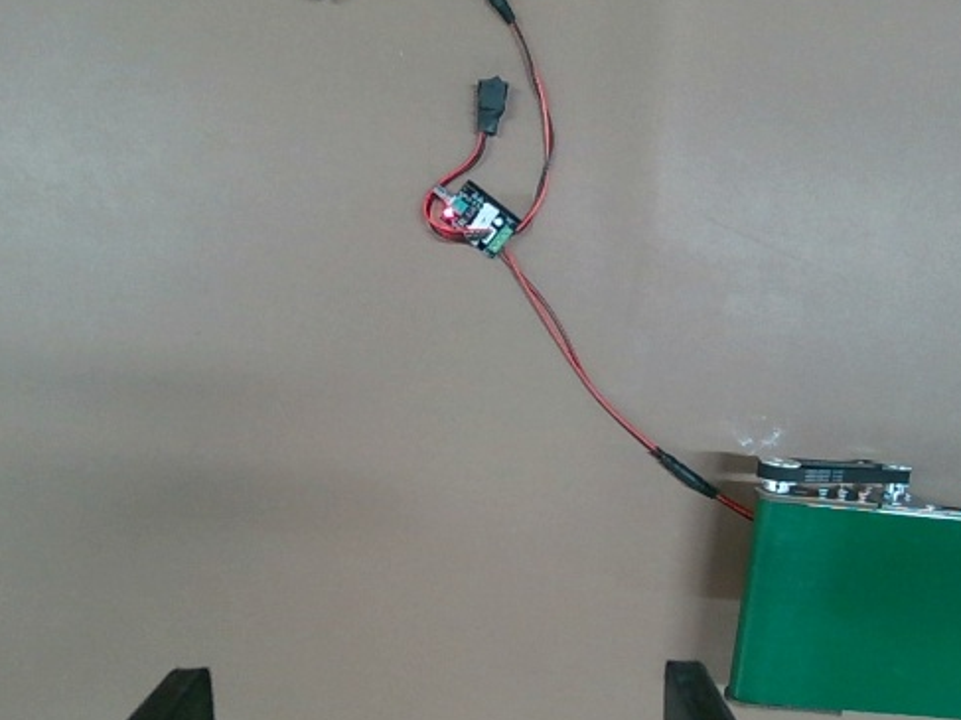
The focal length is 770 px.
What's the vertical misalignment between the gripper heading and the small circuit board located at <474, 212>, seen in the wrist cam?
a: 6 inches up
b: 6 inches down
a
How far away from the viewer does the small circuit board located at <474, 212> sit?
a: 81 inches
b: 42 inches
c: 22 inches
c
